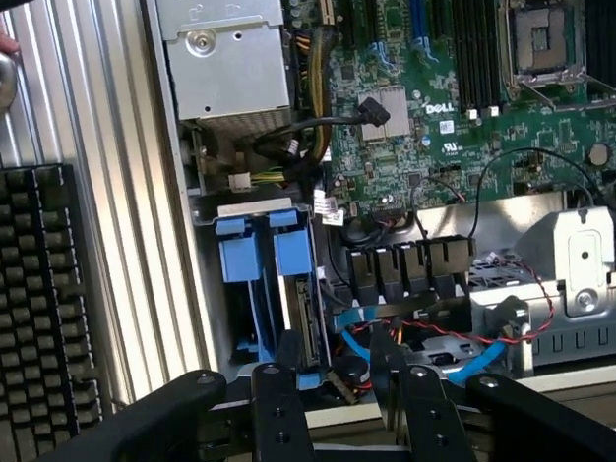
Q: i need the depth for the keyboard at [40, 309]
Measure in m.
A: 0.362
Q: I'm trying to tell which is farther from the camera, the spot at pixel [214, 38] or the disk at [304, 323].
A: disk at [304, 323]
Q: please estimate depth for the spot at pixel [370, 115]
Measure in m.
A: 0.302
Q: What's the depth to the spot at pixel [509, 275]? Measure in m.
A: 0.338
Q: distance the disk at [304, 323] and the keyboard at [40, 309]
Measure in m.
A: 0.276
